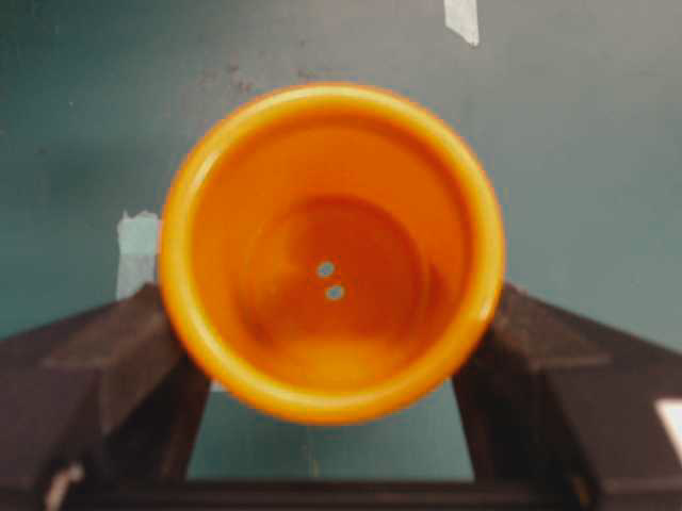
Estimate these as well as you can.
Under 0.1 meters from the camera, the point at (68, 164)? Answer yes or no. no
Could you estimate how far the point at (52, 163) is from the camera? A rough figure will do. 0.24 meters
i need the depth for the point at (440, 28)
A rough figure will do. 0.25 meters
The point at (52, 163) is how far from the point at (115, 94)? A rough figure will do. 0.03 meters
